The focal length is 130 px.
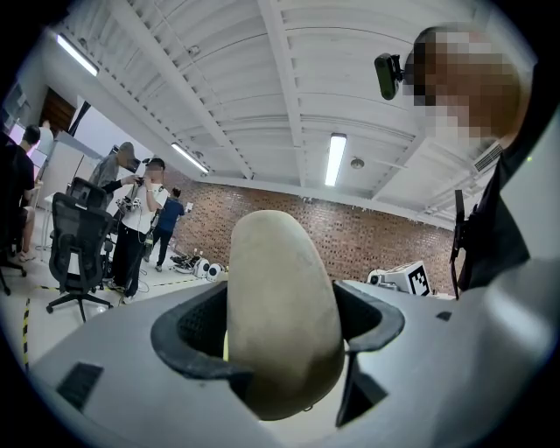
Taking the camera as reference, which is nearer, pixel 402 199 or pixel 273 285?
pixel 273 285

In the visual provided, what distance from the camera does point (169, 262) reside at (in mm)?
2546

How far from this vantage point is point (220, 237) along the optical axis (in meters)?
3.290

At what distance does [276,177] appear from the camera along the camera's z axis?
135.75 inches

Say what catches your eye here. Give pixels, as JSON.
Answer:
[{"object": "white beamed ceiling", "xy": [297, 80]}, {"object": "glasses case", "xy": [283, 311]}]

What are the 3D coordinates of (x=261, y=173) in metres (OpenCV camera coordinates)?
(-0.548, -1.268, 3.575)

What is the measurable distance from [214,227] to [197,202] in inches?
48.39

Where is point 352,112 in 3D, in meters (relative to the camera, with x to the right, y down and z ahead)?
(0.905, -1.352, 1.286)

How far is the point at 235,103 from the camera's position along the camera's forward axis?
1556mm

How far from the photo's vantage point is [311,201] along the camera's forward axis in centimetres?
307.1

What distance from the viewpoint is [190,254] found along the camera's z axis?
3.343 meters

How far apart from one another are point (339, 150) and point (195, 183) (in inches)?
179.56

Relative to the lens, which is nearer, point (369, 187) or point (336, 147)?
point (336, 147)

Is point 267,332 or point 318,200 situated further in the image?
point 318,200

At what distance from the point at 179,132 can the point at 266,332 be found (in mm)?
3936

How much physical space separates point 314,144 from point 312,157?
13.77 inches

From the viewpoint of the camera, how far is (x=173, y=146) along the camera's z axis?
7.087 feet

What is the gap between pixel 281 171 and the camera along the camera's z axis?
320.5 centimetres
